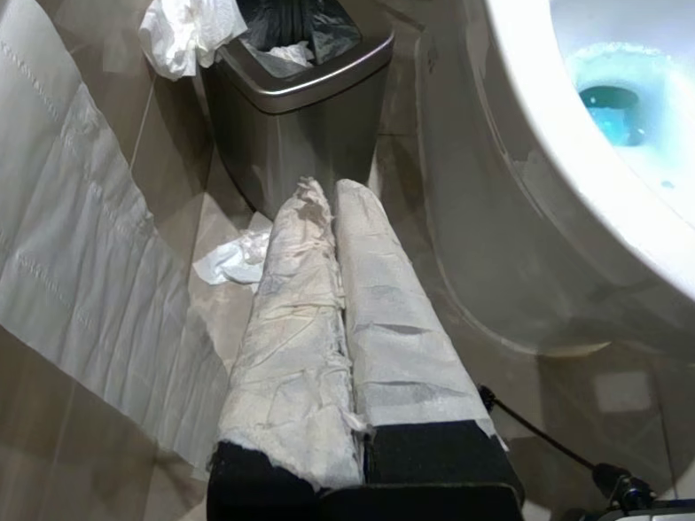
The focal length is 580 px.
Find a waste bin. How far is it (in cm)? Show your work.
Pixel: (290, 112)
Opposite edges: (207, 99), (393, 37)
Size in pixels = sqrt((393 - 207)^2 + (99 - 37)^2) = 196 px
Real size: about 22.4 cm
Depth = focal length * real size / size in pixels = 580 * 22.4 / 196 = 66.3 cm
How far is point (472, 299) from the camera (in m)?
0.71
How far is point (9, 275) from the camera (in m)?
0.19
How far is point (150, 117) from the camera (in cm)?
60.4
